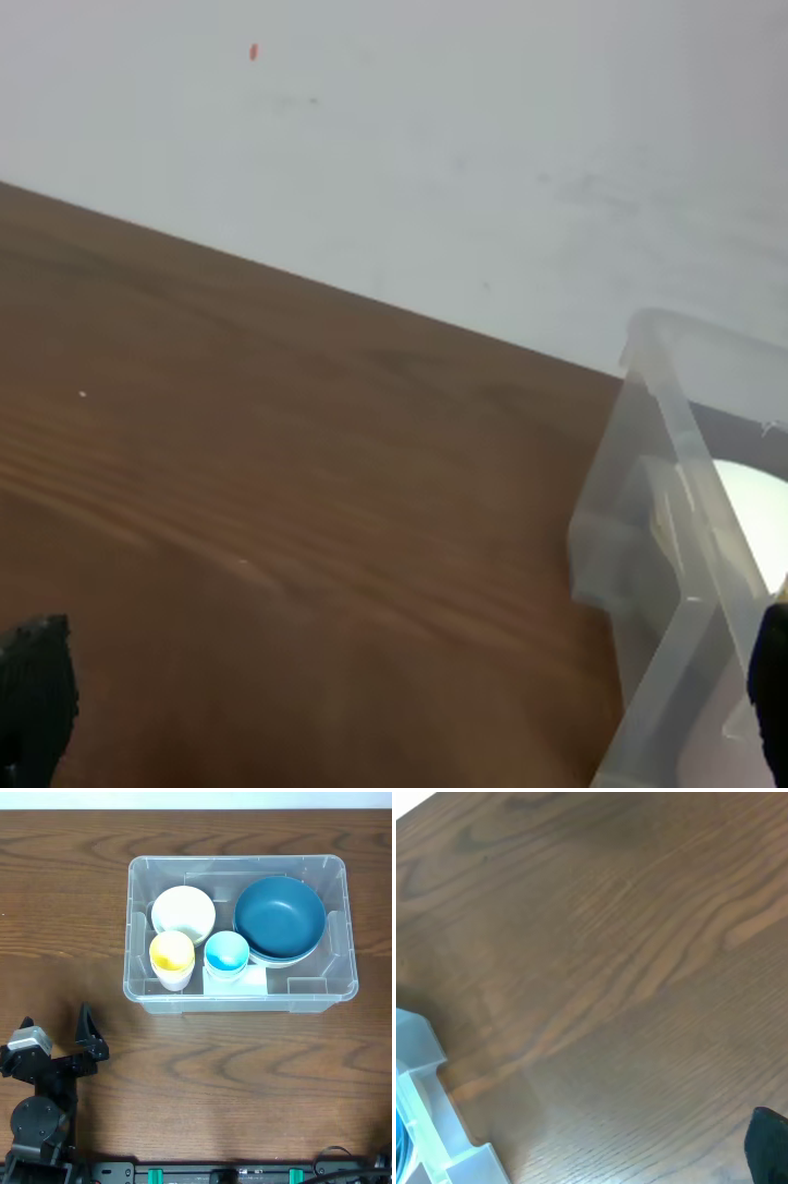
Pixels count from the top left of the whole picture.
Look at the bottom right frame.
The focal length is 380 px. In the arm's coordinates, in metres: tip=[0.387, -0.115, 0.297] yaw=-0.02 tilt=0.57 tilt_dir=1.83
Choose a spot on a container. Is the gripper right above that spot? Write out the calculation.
Container: pixel (416, 1079)
Going straight down, the gripper lands at: (614, 1065)
Error right in the picture ≈ -0.179 m
Error up in the picture ≈ -0.011 m
Picture right, in the arm's axes = (cos(yaw), sin(yaw)) = (cos(-0.02), sin(-0.02)) = (1.000, -0.020)
Picture up, in the arm's axes = (-sin(yaw), cos(yaw)) = (0.020, 1.000)
Move = error right · picture right + error up · picture up = -0.179 · (1.000, -0.020) + (-0.011) · (0.020, 1.000) = (-0.179, -0.007) m
Target = tip + move = (0.387, -0.115) + (-0.179, -0.007) = (0.208, -0.122) m
Length of the move = √((-0.179)² + (-0.007)²) = 0.179 m
Lined up (within 0.02 m)? 0.179 ≥ 0.02, so no
